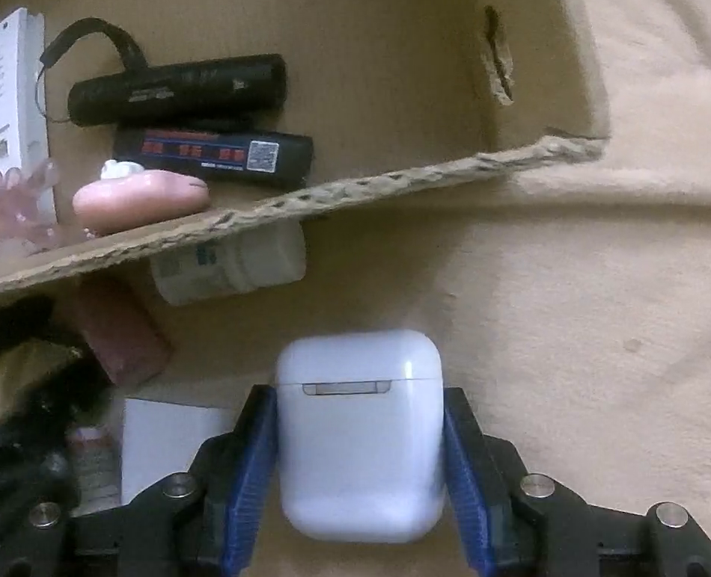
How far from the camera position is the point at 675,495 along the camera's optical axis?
106 millimetres

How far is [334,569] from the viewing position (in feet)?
0.419

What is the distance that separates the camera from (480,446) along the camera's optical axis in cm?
9.1

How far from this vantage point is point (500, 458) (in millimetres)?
87

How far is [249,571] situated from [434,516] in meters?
0.076

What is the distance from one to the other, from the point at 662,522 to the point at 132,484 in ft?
0.459

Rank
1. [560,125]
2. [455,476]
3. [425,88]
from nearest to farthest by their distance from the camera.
[560,125]
[455,476]
[425,88]

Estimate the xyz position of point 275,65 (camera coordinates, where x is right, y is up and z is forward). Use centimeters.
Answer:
(-2.6, 7.2, 13.6)

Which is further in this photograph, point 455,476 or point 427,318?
point 427,318

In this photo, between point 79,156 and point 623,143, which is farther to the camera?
point 79,156

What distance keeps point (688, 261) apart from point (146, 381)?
0.611 feet

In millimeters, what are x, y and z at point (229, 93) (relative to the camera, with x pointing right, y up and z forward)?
(-41, 64, 138)

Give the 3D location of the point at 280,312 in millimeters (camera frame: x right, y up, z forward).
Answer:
(-24, -7, 144)

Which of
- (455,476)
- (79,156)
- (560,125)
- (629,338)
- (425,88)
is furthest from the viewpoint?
(79,156)

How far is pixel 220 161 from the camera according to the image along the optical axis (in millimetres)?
149

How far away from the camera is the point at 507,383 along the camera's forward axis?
0.411 ft

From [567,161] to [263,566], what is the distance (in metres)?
0.148

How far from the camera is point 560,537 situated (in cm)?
6.3

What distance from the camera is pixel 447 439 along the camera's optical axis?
10.3cm

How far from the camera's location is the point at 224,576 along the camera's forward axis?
6.4 cm

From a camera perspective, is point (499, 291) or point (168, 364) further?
point (168, 364)

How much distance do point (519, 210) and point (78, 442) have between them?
155 mm

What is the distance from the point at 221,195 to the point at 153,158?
1.23 inches
